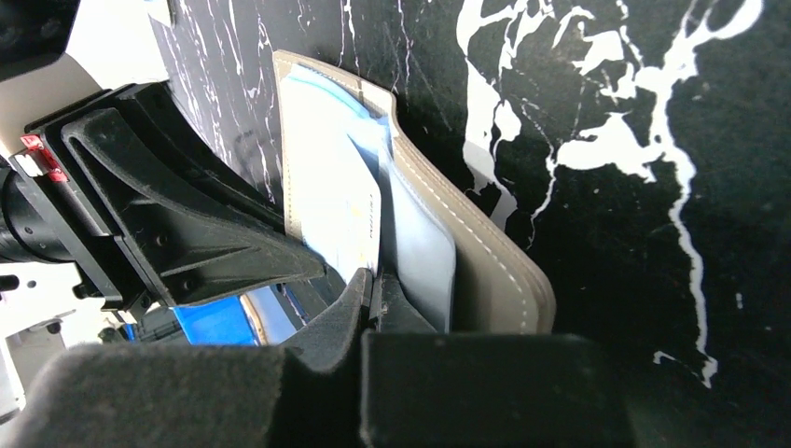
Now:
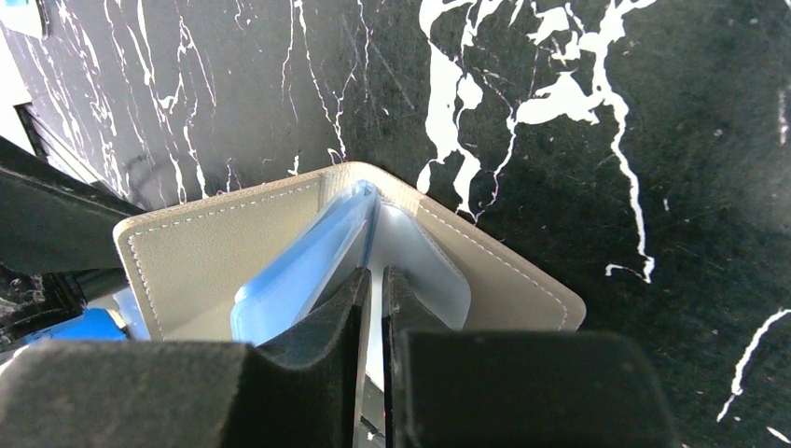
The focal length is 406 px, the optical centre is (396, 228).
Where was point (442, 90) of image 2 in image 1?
[479, 115]
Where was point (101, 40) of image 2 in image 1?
[207, 32]
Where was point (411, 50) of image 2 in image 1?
[449, 67]
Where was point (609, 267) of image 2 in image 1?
[658, 354]
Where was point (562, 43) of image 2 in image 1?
[615, 76]
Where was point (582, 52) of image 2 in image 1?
[639, 91]
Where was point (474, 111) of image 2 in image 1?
[511, 144]
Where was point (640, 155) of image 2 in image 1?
[707, 232]
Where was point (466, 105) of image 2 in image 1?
[504, 136]
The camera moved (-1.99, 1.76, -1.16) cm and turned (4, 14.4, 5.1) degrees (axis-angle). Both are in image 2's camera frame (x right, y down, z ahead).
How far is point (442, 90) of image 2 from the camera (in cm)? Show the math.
In image 1: (479, 115)
Lens distortion: small
Without the rotation = (479, 115) rotated by (-4, -14.4, -5.1) degrees = (367, 144)
Parallax in x = 367 - 442 = -75 px
Pixels from centre = 367 - 396 = -29 px
Depth = (focal length * move right - pixels from centre * move ahead) / parallax = (406 * (-1.99) - (-29) * (-1.16)) / (-75) = (-807.94 - 33.64) / (-75) = -841.58 / (-75) = 11.2 cm
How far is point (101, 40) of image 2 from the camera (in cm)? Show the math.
In image 1: (207, 32)
Lens distortion: small
Without the rotation = (207, 32) rotated by (-4, -14.4, -5.1) degrees = (53, 60)
Parallax in x = 53 - 101 = -48 px
Pixels from centre = 53 - 396 = -343 px
Depth = (focal length * move right - pixels from centre * move ahead) / parallax = (406 * (-1.99) - (-343) * (-1.16)) / (-48) = (-807.94 - 397.88) / (-48) = -1205.82 / (-48) = 25.1 cm
